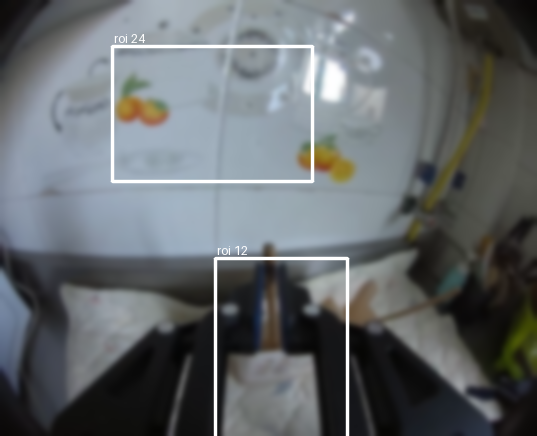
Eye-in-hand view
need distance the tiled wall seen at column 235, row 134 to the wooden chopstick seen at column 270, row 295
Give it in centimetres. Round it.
17
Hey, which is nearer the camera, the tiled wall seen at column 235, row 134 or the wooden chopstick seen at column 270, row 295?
wooden chopstick
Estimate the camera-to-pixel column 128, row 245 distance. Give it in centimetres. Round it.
25
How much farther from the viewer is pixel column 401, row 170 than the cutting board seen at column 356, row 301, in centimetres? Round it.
6
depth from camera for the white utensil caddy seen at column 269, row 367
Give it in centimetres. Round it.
19
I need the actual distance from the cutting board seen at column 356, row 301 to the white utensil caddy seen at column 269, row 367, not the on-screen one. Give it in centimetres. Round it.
16
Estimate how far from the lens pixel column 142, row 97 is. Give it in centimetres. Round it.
16
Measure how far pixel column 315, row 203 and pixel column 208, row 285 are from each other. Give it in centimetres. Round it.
20
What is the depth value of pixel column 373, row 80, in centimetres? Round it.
22
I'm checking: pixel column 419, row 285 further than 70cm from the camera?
no
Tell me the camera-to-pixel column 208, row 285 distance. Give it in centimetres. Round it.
29
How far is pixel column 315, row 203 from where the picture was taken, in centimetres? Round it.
30
